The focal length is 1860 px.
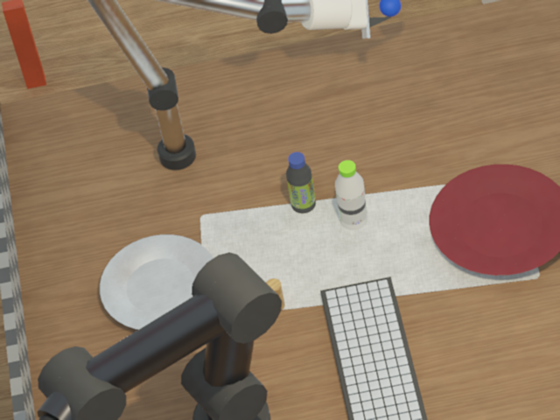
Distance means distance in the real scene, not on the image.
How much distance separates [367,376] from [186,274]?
16.29 inches

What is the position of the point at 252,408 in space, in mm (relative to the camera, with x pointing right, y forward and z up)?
(-46, 3082, -329)

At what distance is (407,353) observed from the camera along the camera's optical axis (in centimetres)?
322.3

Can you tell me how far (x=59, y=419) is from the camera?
292.4 cm

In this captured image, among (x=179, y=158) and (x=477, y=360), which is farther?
(x=179, y=158)

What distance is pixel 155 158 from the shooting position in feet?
11.797

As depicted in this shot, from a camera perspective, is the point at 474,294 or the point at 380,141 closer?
the point at 474,294

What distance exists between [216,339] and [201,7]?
0.619 meters

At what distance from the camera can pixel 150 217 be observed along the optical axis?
350.3 centimetres

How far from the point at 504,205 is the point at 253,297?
0.709 meters

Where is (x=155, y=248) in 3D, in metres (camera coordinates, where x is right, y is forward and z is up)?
(-0.231, 3.439, -0.070)

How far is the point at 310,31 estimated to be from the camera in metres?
4.799

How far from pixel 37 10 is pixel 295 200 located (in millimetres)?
1743

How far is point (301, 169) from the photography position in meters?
3.385

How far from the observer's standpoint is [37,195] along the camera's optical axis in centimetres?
356.9

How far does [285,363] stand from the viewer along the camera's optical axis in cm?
325.6

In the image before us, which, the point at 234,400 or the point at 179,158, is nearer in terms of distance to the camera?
the point at 234,400
